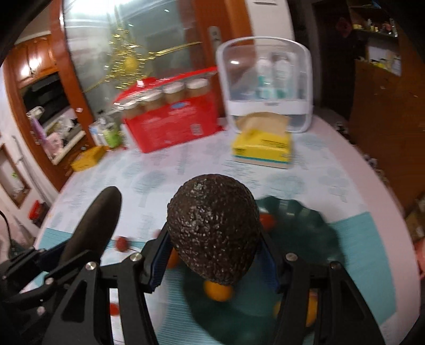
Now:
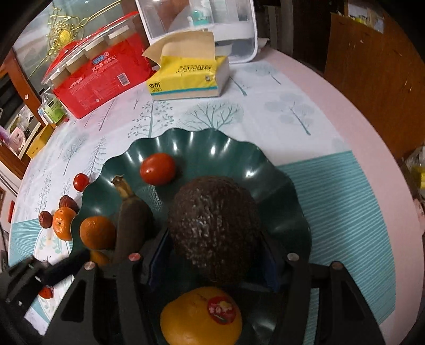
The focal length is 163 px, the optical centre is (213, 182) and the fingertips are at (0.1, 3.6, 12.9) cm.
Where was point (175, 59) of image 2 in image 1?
[258, 132]
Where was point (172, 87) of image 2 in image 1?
[254, 155]
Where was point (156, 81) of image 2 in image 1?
[244, 147]
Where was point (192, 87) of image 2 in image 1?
[270, 158]
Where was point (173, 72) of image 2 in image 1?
[257, 143]
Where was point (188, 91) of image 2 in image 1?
[266, 160]
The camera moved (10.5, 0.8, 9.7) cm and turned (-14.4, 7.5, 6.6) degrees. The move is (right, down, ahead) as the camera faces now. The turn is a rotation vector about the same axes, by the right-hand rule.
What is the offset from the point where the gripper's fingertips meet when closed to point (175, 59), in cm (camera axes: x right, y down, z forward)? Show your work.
Same point in image 1: (258, 132)
Lens distortion: too large to triangulate
Depth by eye ≈ 21.4 cm
Right of the camera ≈ -6.4 cm
Down from the camera ≈ -21.2 cm
From the fingertips = (right, down, depth) - fingertips = (-6.4, -21.2, 21.4) - (0.1, 3.6, 12.9) = (-6.5, -24.8, 8.5) cm
Between the fingers? no
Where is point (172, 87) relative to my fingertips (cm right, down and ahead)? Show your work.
Same point in image 1: (254, 155)
Lens distortion: too large to triangulate
Depth by eye ≈ 23.7 cm
Right of the camera ≈ -7.0 cm
Down from the camera ≈ -16.3 cm
From the fingertips = (right, down, depth) - fingertips = (-7.0, -16.3, 23.7) - (0.1, 3.6, 12.9) = (-7.1, -19.9, 10.8) cm
Between the fingers? no
